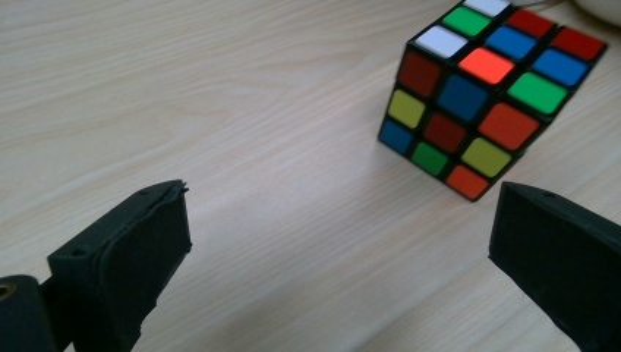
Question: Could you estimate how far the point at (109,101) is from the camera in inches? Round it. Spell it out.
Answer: seven inches

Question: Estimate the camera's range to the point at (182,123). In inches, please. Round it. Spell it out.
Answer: seven inches

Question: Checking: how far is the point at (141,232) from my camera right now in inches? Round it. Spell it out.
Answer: three inches

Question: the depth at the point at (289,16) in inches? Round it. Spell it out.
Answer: nine inches

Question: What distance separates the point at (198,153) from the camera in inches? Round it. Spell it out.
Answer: six inches

